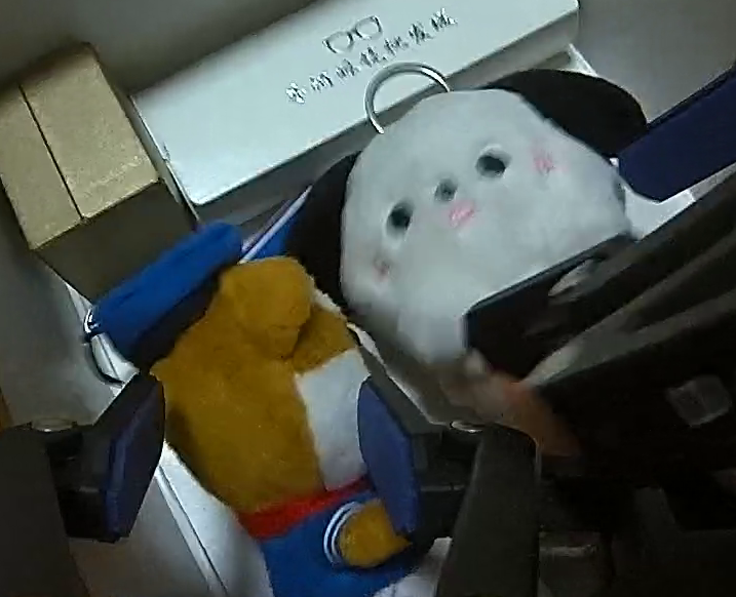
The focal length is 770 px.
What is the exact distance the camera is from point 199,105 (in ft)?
0.783

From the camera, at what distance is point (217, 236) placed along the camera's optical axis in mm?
173

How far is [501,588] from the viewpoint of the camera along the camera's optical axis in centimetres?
7.0

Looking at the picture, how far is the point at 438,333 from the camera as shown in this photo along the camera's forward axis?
0.175 m

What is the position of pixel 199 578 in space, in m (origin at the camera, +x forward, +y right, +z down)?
(0.217, -0.048, 0.085)

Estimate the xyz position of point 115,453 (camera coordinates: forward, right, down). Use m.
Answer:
(0.106, -0.036, 0.023)

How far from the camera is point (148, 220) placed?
211 millimetres

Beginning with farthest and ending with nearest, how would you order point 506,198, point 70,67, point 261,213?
1. point 261,213
2. point 70,67
3. point 506,198

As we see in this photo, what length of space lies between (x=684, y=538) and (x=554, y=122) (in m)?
0.137

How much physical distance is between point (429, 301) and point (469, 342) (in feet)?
0.049

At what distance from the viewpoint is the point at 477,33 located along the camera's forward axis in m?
0.247

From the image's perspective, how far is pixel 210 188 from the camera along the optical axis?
0.230 m

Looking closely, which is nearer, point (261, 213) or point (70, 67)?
point (70, 67)

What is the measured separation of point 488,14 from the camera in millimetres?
250

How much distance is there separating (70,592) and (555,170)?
14.7 centimetres

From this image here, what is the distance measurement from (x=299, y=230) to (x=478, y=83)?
93mm

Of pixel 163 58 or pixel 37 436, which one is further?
pixel 163 58

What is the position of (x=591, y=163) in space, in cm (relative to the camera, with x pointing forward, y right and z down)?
(18.3, 5.6, -3.2)

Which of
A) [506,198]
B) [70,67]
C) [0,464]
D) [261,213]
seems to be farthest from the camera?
[261,213]

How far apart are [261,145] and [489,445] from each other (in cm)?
15.9

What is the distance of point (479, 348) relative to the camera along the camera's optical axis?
0.547ft

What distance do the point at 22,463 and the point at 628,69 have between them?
0.775 feet

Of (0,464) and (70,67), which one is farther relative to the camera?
(70,67)
